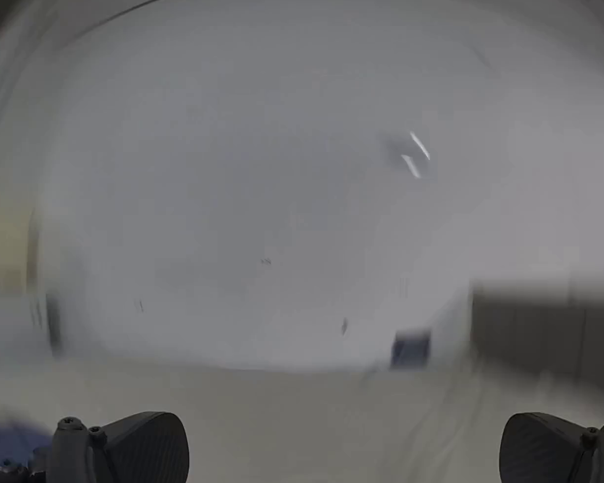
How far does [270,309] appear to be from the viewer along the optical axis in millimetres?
1194

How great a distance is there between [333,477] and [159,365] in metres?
0.87

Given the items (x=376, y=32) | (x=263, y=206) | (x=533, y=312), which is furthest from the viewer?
(x=376, y=32)

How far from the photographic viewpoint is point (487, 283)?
3.717 ft

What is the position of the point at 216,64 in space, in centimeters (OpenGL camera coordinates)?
(-54.3, 107.3, -146.0)

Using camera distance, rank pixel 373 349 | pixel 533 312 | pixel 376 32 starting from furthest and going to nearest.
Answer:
pixel 376 32, pixel 373 349, pixel 533 312

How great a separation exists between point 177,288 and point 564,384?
155.6 centimetres

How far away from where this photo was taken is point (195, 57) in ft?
4.89

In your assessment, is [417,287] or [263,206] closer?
[417,287]

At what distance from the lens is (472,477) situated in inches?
12.38

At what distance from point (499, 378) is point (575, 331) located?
1.428 feet

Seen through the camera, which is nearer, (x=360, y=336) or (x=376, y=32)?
(x=360, y=336)

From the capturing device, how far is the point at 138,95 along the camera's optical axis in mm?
1490

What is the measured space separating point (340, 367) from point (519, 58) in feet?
7.54

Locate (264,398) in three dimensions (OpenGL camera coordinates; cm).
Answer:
(-12.5, -46.7, -75.2)

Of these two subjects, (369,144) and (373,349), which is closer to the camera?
(373,349)

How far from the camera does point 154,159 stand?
139.1cm

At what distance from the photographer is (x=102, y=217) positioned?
1.37 meters

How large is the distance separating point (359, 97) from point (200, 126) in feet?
2.76

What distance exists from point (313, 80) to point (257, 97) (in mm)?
309

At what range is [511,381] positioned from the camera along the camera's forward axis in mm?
726

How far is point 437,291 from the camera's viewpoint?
1.15m

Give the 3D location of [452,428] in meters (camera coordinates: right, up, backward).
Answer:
(0.364, -0.459, -0.514)
